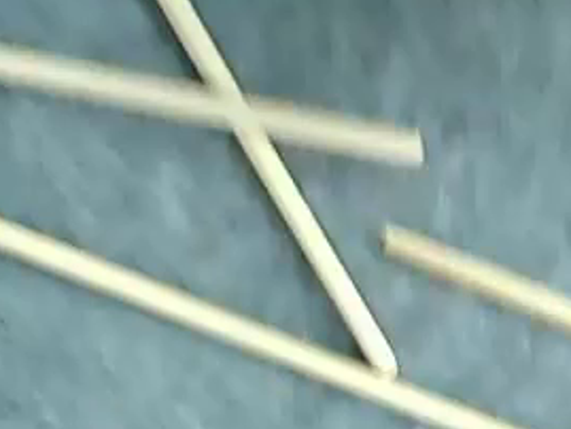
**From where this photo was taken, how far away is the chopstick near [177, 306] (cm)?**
22.0 cm

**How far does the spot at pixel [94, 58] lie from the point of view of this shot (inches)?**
8.7 in

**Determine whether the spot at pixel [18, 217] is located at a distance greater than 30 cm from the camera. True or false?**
false

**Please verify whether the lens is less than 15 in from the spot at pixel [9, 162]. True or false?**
true

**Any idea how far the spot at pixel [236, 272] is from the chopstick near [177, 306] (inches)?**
0.6 in

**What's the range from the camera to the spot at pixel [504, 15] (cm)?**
22.5 cm

